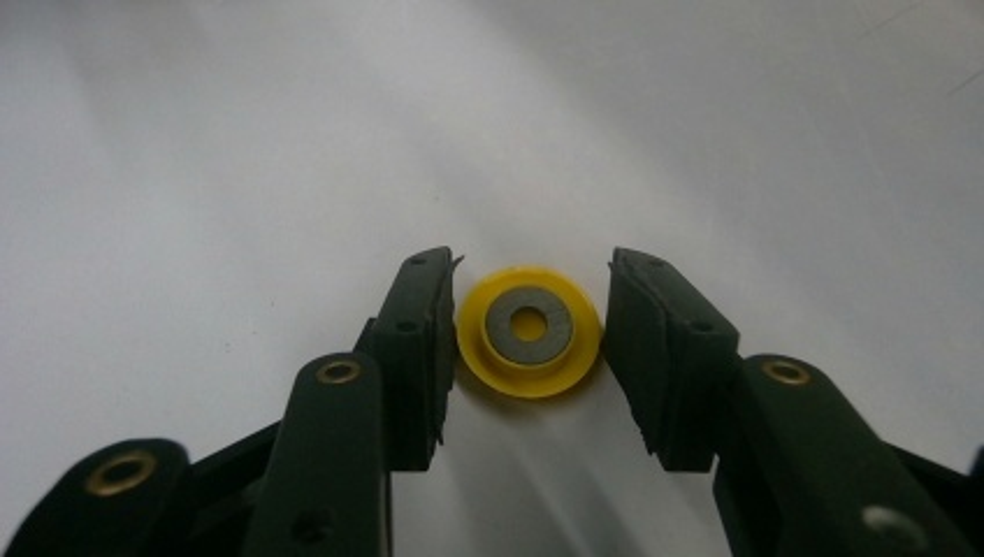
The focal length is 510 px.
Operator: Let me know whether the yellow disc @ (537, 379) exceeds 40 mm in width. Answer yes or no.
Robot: no
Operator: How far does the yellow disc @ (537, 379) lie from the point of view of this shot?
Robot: around 3.8 in
